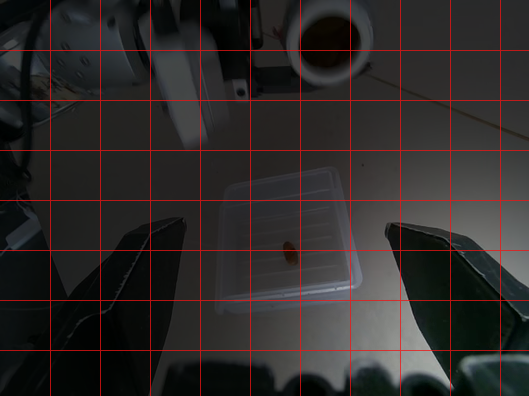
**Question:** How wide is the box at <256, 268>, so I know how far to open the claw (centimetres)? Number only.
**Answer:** 11.0

